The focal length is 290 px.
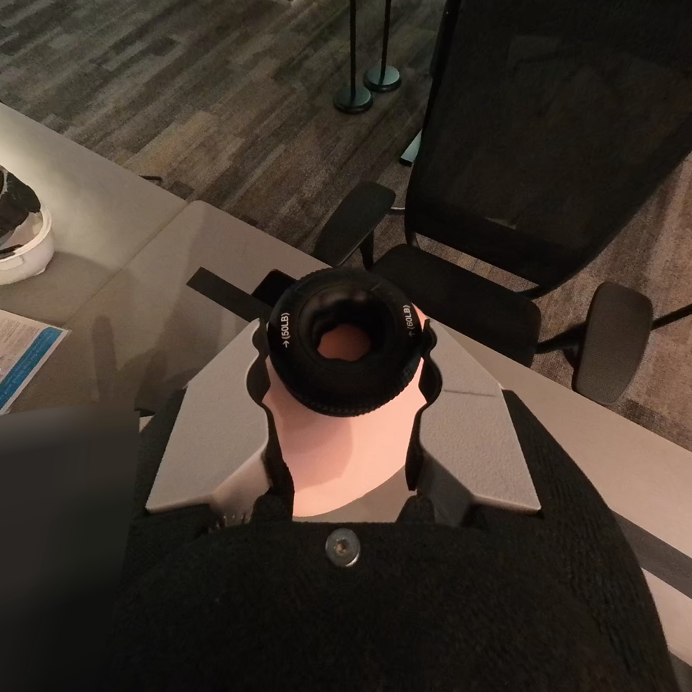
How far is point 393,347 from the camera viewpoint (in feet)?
0.449

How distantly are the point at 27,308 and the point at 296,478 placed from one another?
2.481ft

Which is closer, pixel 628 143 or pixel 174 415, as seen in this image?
pixel 174 415

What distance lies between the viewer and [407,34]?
2.068 m

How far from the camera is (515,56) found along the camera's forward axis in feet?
1.639

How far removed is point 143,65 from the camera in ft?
6.622

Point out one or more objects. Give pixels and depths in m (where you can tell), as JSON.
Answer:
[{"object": "grey table", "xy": [150, 269], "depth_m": 0.599}, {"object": "black mesh chair", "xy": [523, 150]}, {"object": "black rubber ring", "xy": [337, 389]}, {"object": "black tape strip", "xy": [225, 296], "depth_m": 0.571}, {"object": "printed sheet", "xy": [26, 355], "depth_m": 0.545}]

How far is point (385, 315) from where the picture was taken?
5.75 inches

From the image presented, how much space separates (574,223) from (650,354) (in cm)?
101.6

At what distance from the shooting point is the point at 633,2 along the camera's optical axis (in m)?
0.409

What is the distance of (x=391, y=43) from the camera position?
2040 mm

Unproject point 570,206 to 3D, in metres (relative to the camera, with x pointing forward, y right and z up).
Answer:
(0.608, 0.471, 0.293)

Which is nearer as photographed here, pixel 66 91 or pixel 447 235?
pixel 447 235

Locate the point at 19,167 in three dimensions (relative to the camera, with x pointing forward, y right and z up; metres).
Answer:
(0.737, -0.828, 0.454)

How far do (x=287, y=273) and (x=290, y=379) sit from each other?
490 millimetres

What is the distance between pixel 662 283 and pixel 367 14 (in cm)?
269.8

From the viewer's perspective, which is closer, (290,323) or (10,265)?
(290,323)

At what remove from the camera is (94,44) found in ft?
7.003
